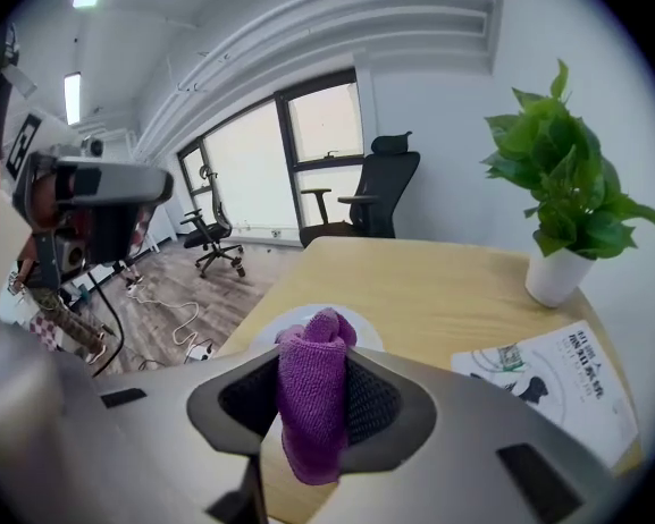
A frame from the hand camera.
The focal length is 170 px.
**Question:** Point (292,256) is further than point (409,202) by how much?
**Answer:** about 58 centimeters

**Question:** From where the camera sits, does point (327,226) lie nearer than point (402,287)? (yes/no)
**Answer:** no

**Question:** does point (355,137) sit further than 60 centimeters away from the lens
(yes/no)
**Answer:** yes

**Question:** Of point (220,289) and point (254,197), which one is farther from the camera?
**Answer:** point (254,197)

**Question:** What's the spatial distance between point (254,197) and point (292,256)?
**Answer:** about 115 centimeters

